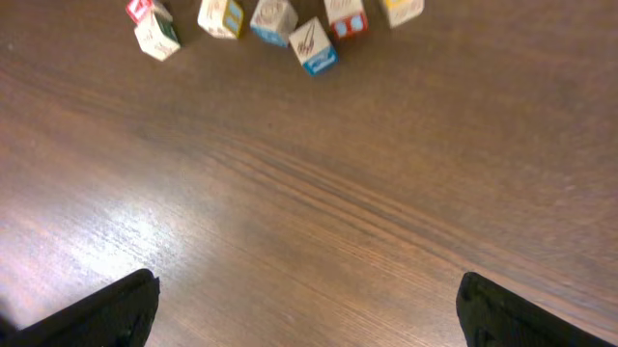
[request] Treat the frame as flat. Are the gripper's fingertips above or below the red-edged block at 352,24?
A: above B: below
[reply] B
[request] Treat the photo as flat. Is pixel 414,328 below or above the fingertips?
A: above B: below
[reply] B
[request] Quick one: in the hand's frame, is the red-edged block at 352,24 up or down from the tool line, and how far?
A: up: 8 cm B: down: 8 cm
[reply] A
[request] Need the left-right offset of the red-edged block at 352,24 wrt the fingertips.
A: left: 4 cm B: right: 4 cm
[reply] B
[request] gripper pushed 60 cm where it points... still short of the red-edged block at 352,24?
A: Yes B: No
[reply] B
